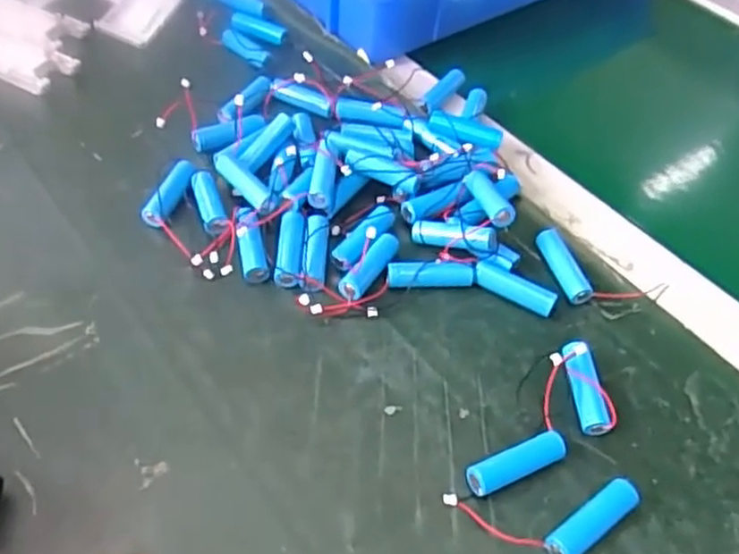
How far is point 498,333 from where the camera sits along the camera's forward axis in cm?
38.8

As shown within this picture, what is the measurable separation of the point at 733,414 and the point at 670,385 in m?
0.034

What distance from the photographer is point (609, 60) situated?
72.5cm

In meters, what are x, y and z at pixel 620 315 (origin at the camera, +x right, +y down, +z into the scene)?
(0.146, 0.023, 0.405)

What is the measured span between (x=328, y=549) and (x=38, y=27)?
0.439 m

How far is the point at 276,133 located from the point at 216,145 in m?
0.043

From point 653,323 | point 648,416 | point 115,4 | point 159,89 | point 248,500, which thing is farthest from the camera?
point 115,4

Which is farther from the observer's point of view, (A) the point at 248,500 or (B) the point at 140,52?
(B) the point at 140,52

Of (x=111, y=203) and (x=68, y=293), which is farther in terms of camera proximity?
(x=111, y=203)

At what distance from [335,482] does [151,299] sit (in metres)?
0.145

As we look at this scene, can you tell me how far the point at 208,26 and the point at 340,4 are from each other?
0.336ft

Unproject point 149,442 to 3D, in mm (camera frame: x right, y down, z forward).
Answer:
(-104, 79, 330)

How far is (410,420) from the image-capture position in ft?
1.150

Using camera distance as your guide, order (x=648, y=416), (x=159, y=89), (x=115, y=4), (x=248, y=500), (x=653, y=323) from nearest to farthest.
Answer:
(x=248, y=500) → (x=648, y=416) → (x=653, y=323) → (x=159, y=89) → (x=115, y=4)

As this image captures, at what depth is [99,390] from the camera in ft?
1.139

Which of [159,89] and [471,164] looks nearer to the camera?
[471,164]

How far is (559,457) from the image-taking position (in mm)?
337

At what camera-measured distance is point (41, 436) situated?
32.7cm

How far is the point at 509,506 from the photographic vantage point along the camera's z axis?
0.327 m

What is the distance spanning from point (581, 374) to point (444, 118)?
7.93 inches

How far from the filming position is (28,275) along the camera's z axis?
38.7cm

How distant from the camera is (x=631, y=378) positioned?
0.376 m

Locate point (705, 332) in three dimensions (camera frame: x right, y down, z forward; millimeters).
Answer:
(193, 32, 400)
